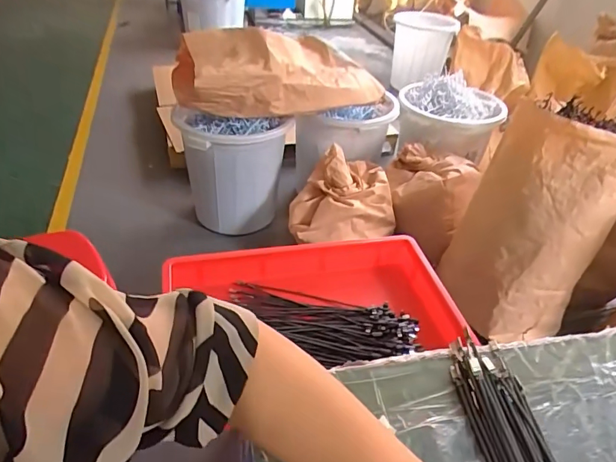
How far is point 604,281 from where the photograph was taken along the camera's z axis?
5.190 ft

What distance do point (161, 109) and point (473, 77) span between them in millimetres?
1600

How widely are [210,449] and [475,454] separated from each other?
82.4cm

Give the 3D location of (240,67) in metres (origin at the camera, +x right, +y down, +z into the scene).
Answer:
(-0.206, -0.504, 1.411)

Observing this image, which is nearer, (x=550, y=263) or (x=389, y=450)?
(x=389, y=450)

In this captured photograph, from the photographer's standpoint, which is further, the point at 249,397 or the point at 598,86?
the point at 598,86

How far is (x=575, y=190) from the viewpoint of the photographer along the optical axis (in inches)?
48.48

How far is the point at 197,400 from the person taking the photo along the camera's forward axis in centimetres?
30.3

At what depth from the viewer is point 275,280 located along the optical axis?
3.363 feet

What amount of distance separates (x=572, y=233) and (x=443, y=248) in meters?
0.539

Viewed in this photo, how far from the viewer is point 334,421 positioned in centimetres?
31.3

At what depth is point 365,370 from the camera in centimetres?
44.3

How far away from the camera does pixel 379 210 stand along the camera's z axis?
1.613 meters

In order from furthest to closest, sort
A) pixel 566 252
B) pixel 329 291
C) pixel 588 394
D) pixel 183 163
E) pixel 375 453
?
pixel 183 163
pixel 566 252
pixel 329 291
pixel 588 394
pixel 375 453

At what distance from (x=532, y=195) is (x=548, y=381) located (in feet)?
3.197

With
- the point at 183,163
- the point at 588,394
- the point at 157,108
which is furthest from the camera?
the point at 157,108

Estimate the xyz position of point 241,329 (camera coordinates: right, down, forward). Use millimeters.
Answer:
(-47, 70, 324)

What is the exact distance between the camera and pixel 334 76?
1.705 m

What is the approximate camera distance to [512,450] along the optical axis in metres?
0.388

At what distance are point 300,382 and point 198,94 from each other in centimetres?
126.6

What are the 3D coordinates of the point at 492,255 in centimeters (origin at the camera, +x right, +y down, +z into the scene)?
(61.9, 8.1, 153.5)

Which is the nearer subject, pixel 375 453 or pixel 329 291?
pixel 375 453

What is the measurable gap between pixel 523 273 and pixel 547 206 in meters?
0.210
